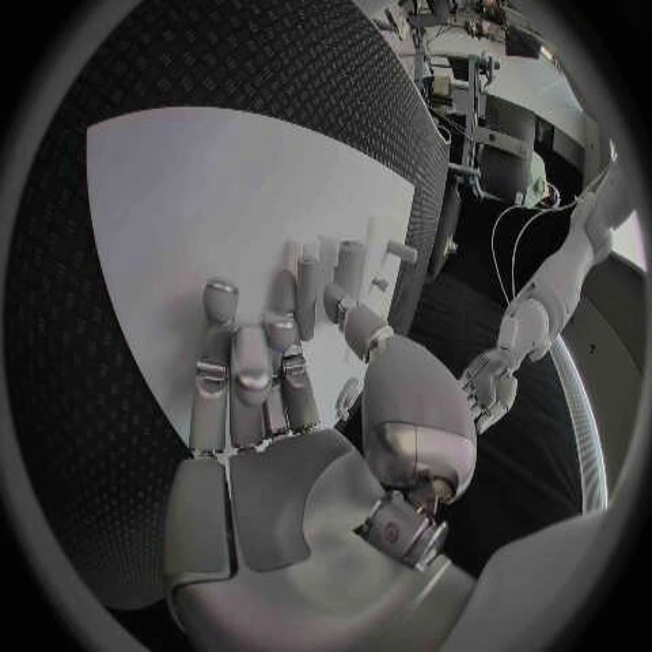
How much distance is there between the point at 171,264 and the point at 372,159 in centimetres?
19.5

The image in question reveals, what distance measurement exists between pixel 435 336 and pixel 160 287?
1632 mm

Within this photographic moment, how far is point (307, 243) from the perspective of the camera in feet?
0.46

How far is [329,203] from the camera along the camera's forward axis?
13.9cm

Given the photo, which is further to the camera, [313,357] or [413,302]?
[413,302]

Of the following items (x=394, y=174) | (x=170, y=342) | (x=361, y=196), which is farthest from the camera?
(x=394, y=174)

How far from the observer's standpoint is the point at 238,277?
10.6cm

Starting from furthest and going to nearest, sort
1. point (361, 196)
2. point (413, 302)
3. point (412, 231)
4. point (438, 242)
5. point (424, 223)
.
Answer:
1. point (438, 242)
2. point (413, 302)
3. point (424, 223)
4. point (412, 231)
5. point (361, 196)

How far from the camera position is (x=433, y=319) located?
1.48m

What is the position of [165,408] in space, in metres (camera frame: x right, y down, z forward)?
(-0.104, 0.045, 0.089)

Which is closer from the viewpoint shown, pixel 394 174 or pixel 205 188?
pixel 205 188

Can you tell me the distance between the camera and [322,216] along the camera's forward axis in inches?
5.49

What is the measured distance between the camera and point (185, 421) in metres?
0.10

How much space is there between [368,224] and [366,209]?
0.053 feet

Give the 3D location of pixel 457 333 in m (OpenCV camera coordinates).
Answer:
(1.233, 0.068, 1.378)

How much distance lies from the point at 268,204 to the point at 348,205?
0.278 ft

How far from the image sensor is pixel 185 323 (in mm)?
89

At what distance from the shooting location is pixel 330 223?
14.9 centimetres

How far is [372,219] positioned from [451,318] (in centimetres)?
180.9

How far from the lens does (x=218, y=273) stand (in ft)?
0.31

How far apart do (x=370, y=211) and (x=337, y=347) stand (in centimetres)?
14.1

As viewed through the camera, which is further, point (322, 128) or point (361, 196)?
point (361, 196)

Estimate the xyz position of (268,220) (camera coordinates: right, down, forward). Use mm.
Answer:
(-34, -53, 107)
